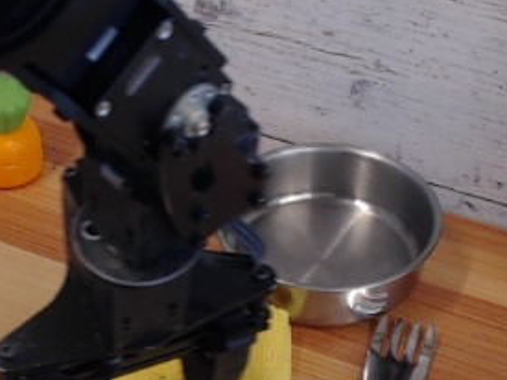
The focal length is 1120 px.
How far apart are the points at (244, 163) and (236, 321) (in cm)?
9.2
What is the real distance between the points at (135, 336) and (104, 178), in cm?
7.0
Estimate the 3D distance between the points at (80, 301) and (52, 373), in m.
0.03
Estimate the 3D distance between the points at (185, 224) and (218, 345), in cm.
8.9
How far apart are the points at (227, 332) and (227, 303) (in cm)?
1.5
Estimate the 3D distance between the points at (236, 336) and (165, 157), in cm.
12.2
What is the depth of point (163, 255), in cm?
33.7
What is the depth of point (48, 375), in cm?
38.0
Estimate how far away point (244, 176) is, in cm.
32.4
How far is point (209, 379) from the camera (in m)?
0.42
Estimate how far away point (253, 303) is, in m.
0.40
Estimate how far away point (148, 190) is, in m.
0.31
